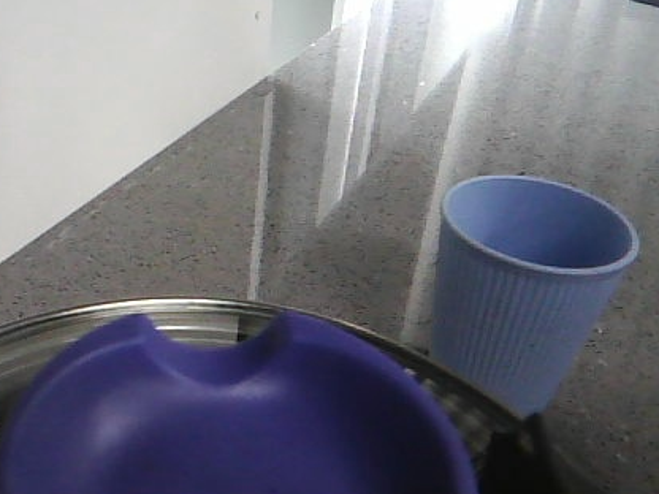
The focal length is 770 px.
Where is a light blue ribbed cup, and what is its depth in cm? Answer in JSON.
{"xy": [534, 250], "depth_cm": 38.4}
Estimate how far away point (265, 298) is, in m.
0.461
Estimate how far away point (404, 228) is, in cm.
53.6
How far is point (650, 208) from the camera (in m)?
0.579
